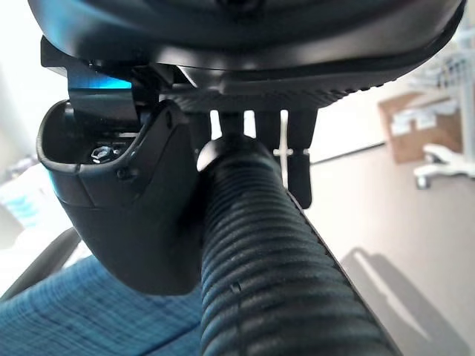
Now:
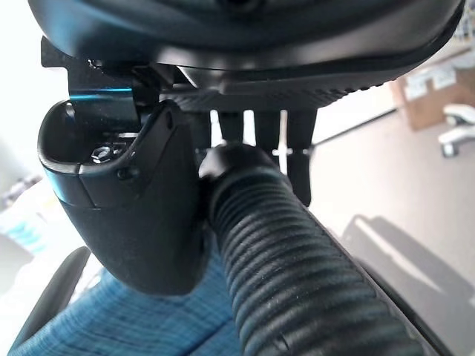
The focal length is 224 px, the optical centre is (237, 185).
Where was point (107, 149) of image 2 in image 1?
on the gripper
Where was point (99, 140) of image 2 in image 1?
on the gripper
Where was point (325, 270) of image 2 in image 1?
on the gripper
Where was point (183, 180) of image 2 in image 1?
on the gripper
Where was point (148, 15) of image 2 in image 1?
on the gripper
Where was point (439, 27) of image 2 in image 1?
on the gripper
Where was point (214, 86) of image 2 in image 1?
on the gripper
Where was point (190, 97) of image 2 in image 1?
on the gripper
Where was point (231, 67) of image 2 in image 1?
on the gripper
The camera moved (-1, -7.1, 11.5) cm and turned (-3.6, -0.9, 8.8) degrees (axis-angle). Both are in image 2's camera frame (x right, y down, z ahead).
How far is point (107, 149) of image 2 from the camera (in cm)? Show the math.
Same point in image 1: it moves with the camera, so can't triangulate
Depth by eye ≈ 5.6 cm
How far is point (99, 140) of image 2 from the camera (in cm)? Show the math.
Same point in image 1: it moves with the camera, so can't triangulate
Depth by eye ≈ 6.0 cm
